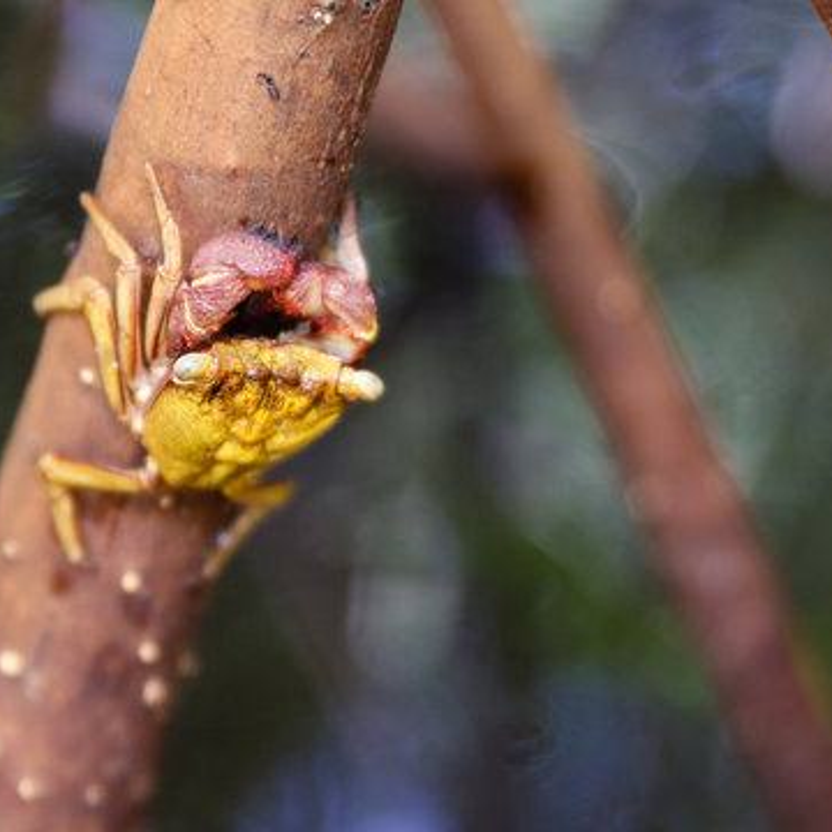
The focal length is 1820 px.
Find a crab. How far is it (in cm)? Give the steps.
Pixel: (216, 366)
Opposite edges: (54, 518), (354, 232)
Apparent size = √((354 - 54)² + (518 - 232)²) = 414 px
True size ≈ 3.9 cm
Distance from the camera = focal length · true size / apparent size = 1820 · 3.9 / 414 = 17.1 cm
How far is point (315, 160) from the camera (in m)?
0.17
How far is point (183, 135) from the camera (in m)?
0.17
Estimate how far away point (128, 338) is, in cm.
17.6
